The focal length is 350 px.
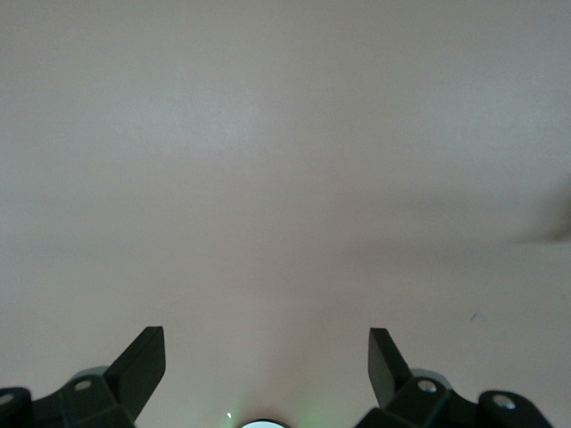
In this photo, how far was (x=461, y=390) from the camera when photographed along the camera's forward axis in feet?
2.150

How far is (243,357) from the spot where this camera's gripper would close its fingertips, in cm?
55.6

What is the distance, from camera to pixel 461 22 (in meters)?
0.536

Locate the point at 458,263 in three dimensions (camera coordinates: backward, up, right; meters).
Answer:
(-0.609, -0.081, 0.301)

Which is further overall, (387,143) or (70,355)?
(70,355)

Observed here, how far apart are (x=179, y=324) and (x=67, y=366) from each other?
0.871 ft

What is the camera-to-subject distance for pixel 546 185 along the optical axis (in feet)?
1.883

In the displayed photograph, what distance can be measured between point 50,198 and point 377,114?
0.611 metres

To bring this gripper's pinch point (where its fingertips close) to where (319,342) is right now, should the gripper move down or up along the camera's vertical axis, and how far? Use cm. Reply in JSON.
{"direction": "down", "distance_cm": 17.6}

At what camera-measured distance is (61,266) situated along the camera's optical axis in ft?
2.177

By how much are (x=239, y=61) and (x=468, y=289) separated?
56.3cm

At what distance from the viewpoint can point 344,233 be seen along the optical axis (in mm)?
613

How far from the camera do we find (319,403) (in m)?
0.682

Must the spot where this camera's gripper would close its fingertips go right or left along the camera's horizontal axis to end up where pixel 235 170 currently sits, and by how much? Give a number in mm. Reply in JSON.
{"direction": "left", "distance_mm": 83}

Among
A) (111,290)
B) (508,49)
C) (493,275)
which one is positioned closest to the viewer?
(508,49)

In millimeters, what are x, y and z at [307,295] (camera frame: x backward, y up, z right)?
(-640, -144, 35)

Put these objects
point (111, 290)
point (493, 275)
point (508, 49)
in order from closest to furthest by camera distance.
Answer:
point (508, 49), point (493, 275), point (111, 290)

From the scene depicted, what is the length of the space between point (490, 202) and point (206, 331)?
0.566m

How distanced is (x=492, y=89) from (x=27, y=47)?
78.3cm

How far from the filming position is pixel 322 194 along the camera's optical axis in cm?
60.3

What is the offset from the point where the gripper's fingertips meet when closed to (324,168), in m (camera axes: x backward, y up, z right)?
(-0.430, 0.146, 0.072)

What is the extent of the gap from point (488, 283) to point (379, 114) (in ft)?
1.173

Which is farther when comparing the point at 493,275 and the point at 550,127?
the point at 493,275

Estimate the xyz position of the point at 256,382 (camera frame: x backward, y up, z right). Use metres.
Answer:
(-0.683, -0.328, -0.063)

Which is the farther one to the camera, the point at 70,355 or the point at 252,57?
the point at 70,355

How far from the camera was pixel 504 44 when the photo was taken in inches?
21.17

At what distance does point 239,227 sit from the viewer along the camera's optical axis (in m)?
0.624
